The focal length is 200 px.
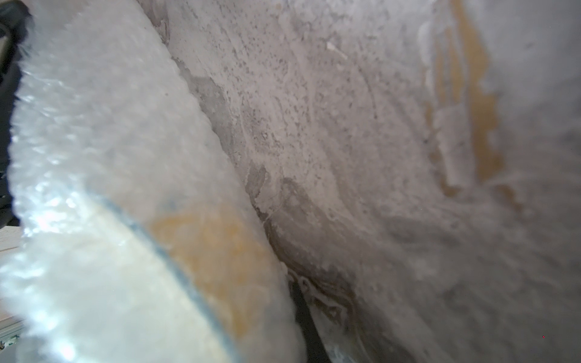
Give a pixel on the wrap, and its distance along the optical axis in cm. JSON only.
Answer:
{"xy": [94, 126], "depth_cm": 7.3}

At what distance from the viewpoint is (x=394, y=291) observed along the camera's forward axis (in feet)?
0.217

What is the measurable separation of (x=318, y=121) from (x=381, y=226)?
41 mm

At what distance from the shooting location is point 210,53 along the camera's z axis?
0.387 feet

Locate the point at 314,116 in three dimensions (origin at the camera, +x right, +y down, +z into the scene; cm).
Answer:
(1.4, -2.3, 7.8)

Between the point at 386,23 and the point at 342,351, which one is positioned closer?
the point at 386,23

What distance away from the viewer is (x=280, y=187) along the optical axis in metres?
0.096

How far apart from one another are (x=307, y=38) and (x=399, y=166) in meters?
0.054

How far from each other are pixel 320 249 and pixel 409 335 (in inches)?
1.44

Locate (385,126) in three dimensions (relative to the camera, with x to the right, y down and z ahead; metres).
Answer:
(0.033, -0.015, 0.062)

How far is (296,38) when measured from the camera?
7.9cm

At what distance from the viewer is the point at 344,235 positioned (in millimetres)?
76

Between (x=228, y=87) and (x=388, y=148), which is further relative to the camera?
(x=228, y=87)

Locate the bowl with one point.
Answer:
(213, 245)

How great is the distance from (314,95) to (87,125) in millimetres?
82

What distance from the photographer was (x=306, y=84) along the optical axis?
7.9 cm

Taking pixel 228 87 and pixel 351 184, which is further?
pixel 228 87

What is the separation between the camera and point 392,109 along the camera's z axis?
6.0 cm

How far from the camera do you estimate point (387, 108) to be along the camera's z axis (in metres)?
0.061
